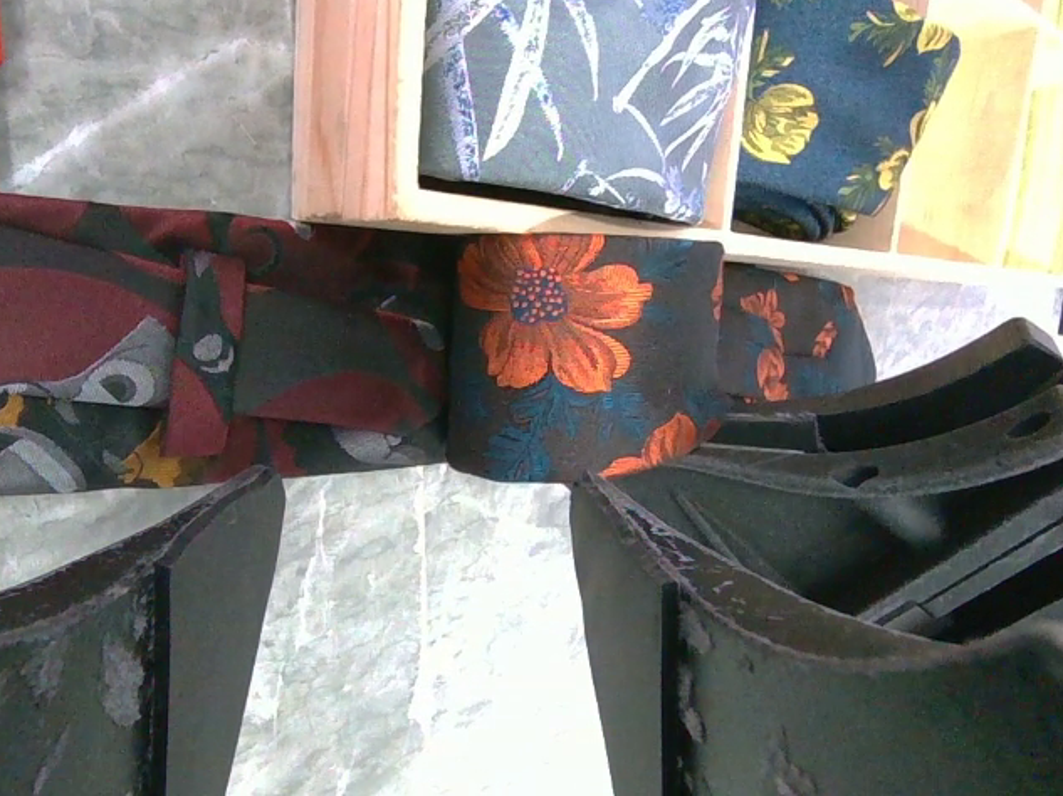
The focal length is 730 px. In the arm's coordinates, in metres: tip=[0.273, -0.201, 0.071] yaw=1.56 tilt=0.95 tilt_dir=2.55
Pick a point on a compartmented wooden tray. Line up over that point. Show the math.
Compartmented wooden tray: at (986, 212)
Spot straight below the gripper: (309, 440)
Error right in the image ≈ 0.326 m
Error up in the image ≈ 0.080 m
Image right, in the arm's axes = (cos(yaw), sin(yaw)) = (cos(1.56), sin(1.56)) = (0.011, 1.000)
Image up, in the arm's axes = (-sin(yaw), cos(yaw)) = (-1.000, 0.011)
Move = error right × image right + error up × image up = 0.326 × (0.011, 1.000) + 0.080 × (-1.000, 0.011) = (-0.076, 0.327) m
New position = tip + move = (0.273, -0.201) + (-0.076, 0.327) = (0.197, 0.126) m
Length of the move = √((-0.076)² + 0.327²) = 0.336 m
Lined up before the move (within 0.02 m)? 0.336 ≥ 0.02, so no
